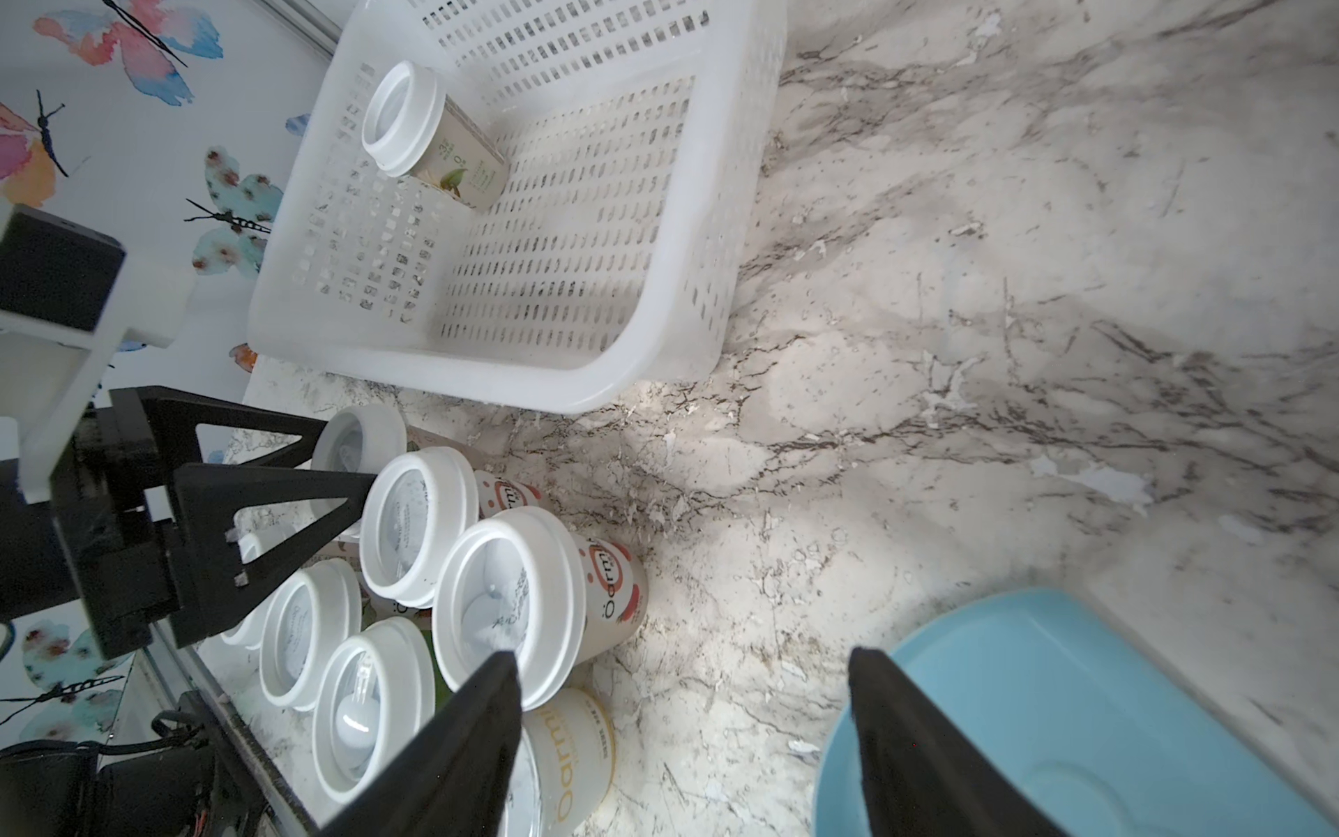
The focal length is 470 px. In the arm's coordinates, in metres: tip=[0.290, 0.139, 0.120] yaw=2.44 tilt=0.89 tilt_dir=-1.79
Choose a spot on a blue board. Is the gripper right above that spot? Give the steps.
Blue board: at (1050, 689)
Where the gripper would land: (818, 627)
Offset right in the picture: about 0.073 m
Offset up in the picture: about -0.013 m
Picture right, in the arm's axes = (cos(yaw), sin(yaw)) = (cos(2.44), sin(2.44)) = (-0.764, 0.645)
Picture up, in the arm's axes = (-sin(yaw), cos(yaw)) = (-0.645, -0.764)
Move = offset right * picture right + offset up * picture up = 0.073 * (-0.764, 0.645) + (-0.013) * (-0.645, -0.764) = (-0.047, 0.057) m
Goal = tip + move = (0.290, 0.139) + (-0.047, 0.057) = (0.243, 0.196) m
Distance to move = sqrt((-0.047)^2 + 0.057^2) = 0.074 m
Lined up (within 0.02 m)? 0.074 >= 0.02, so no
